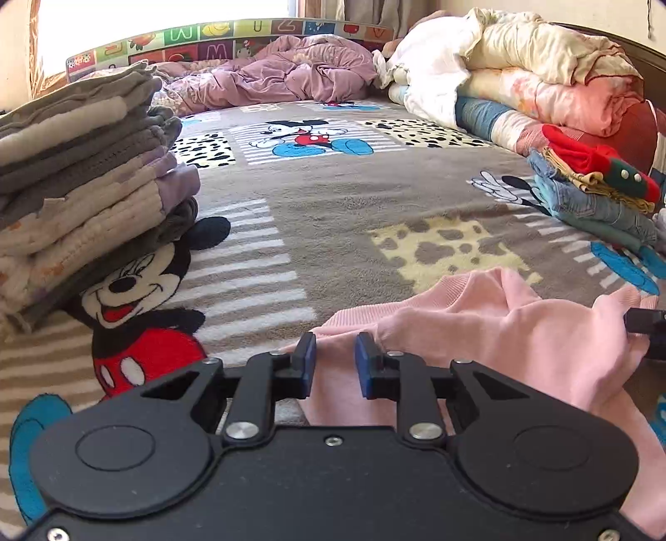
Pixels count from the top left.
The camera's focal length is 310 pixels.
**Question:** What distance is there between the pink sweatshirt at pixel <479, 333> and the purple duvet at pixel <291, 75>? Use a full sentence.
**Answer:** From the pink sweatshirt at pixel <479, 333> to the purple duvet at pixel <291, 75> it is 127.9 centimeters.

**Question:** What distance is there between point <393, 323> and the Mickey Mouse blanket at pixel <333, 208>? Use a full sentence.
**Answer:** From point <393, 323> to the Mickey Mouse blanket at pixel <333, 208> it is 20.1 centimeters.

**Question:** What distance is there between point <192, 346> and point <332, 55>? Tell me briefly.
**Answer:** From point <192, 346> to point <332, 55> it is 134.8 centimeters.

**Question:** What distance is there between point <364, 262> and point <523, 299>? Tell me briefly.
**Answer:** From point <364, 262> to point <523, 299> it is 13.7 centimeters.

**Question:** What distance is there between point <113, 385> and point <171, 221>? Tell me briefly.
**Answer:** From point <113, 385> to point <171, 221> it is 18.1 centimeters.

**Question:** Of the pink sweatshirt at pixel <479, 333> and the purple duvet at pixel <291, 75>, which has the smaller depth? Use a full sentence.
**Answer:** For the pink sweatshirt at pixel <479, 333> versus the purple duvet at pixel <291, 75>, closer to the camera is the pink sweatshirt.

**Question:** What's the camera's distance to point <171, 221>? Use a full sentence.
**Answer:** The estimated depth of point <171, 221> from the camera is 28.4 centimeters.

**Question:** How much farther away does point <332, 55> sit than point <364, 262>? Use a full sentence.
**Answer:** Behind point <364, 262>, at a greater camera distance, sits point <332, 55>, by 84.7 centimeters.

